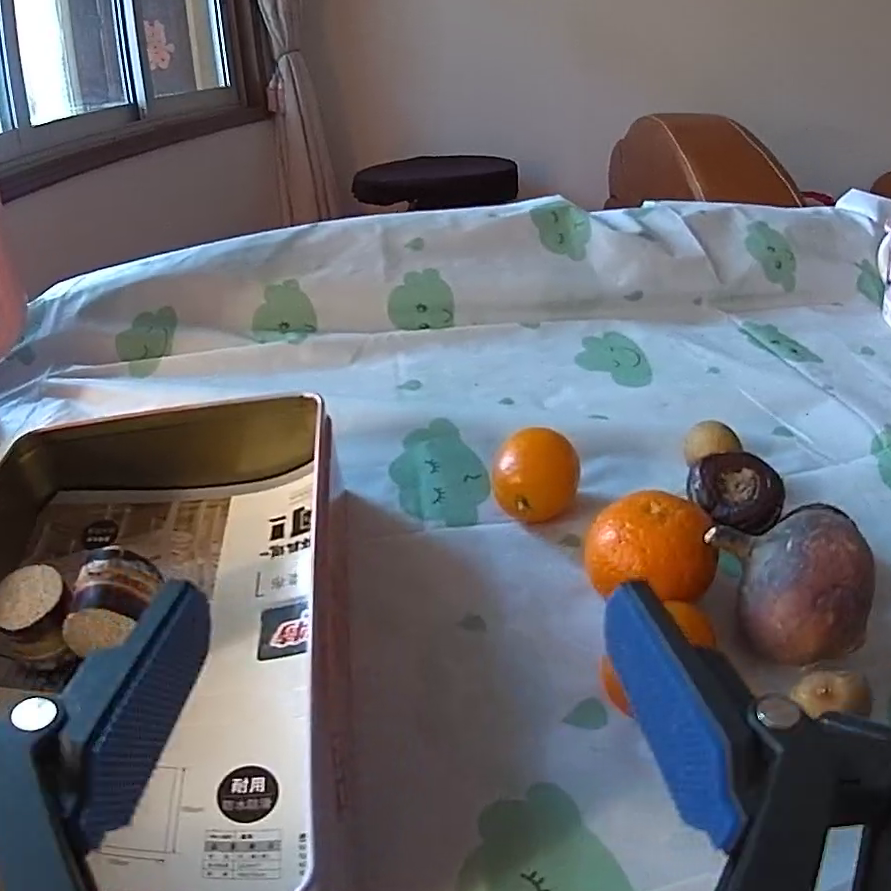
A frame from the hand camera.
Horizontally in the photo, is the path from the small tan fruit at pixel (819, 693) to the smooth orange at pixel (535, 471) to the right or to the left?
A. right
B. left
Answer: B.
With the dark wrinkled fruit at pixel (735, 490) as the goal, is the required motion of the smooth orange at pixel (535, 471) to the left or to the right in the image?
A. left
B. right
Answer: B.
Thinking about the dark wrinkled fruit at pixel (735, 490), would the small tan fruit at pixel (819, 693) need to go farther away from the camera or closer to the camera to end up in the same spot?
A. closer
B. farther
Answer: B.
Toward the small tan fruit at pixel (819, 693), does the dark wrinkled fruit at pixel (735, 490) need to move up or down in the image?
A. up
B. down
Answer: B.
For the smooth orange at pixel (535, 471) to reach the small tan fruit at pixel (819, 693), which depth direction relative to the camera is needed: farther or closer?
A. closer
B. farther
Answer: A.
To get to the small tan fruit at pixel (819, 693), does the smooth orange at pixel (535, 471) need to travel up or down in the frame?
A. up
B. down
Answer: B.
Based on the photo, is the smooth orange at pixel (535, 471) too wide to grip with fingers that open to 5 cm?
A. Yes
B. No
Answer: B.
